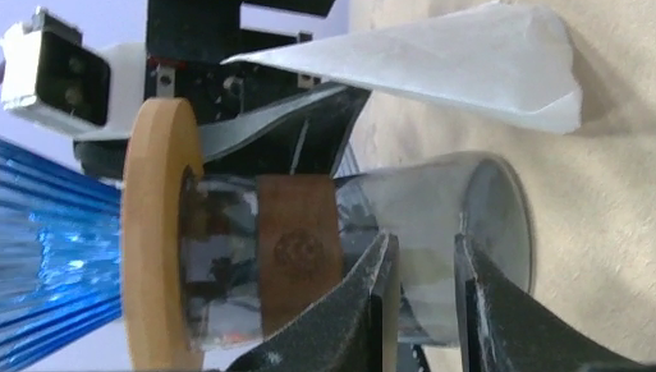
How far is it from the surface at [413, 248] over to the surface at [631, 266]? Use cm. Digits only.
8.4

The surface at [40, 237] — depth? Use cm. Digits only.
20.1

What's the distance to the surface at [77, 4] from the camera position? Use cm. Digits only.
72.8

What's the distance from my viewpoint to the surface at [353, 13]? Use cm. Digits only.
70.5

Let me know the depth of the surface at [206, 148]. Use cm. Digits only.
29.3

